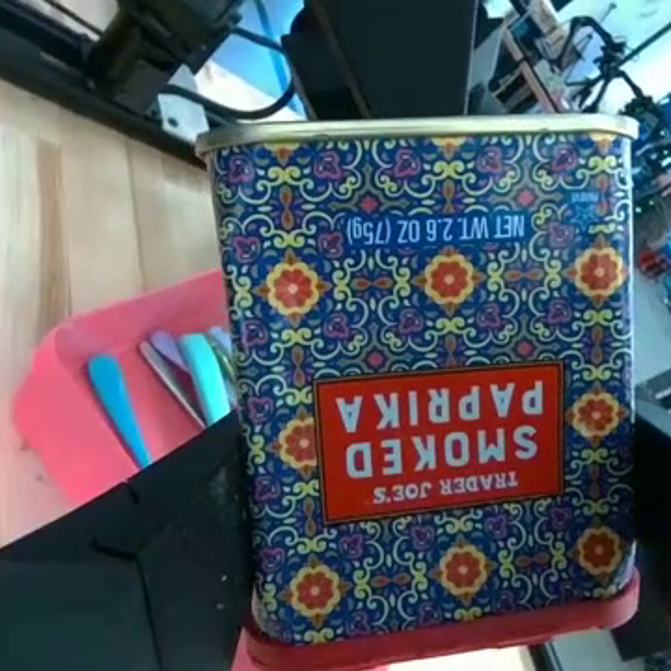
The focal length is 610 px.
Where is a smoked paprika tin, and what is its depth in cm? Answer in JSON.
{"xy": [424, 233], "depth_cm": 8.3}
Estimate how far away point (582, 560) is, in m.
0.09
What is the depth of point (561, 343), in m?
0.09
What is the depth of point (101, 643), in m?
0.05
